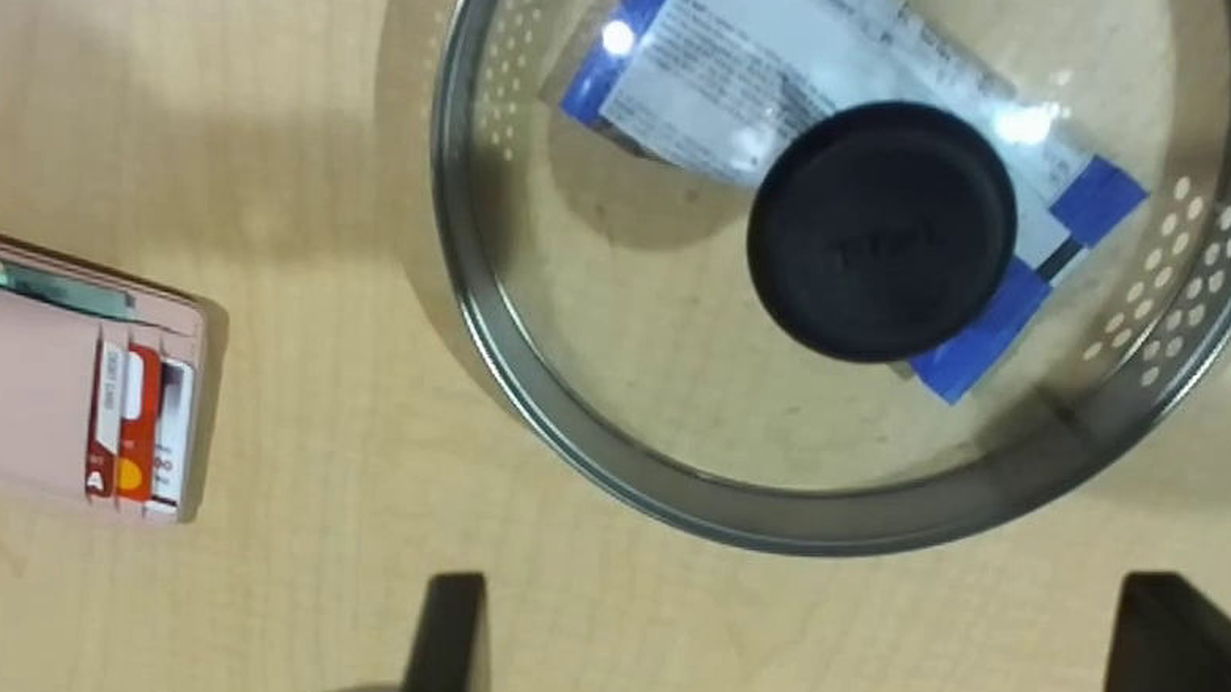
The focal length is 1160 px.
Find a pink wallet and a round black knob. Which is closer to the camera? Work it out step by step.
Pink wallet: at (19, 385), depth: about 34.1 cm
Round black knob: at (880, 238), depth: about 23.4 cm
Compare the depths: 23.4 < 34.1
Closer to the camera: round black knob
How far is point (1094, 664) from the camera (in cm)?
37.1
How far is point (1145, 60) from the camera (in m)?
0.289
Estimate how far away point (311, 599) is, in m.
0.383
